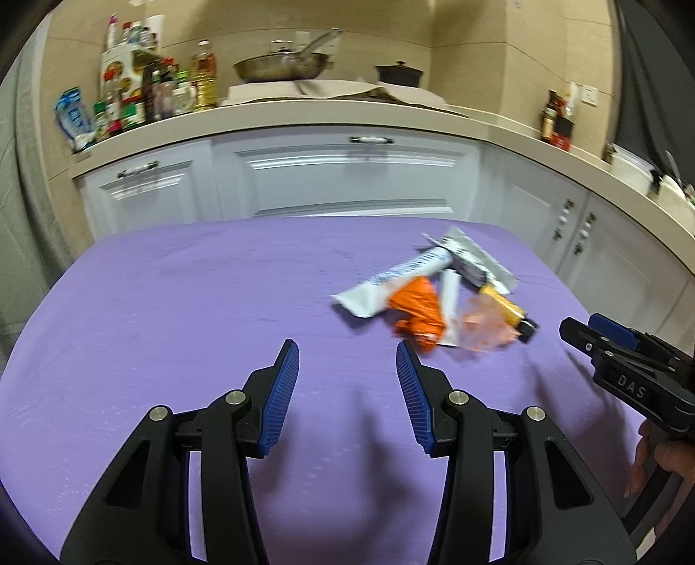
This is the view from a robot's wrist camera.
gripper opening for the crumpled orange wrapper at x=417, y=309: 0.039 m
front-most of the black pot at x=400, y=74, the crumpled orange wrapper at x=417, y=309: the crumpled orange wrapper
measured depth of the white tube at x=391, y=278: 0.242 m
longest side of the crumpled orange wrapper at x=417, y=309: 0.059 m
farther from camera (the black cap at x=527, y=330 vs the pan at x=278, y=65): the pan
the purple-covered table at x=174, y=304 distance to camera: 0.233 m
